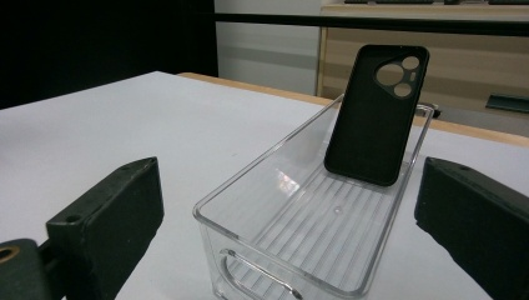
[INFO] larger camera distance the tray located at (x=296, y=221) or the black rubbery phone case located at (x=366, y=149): the black rubbery phone case
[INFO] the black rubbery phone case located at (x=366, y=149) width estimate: 7.6 centimetres
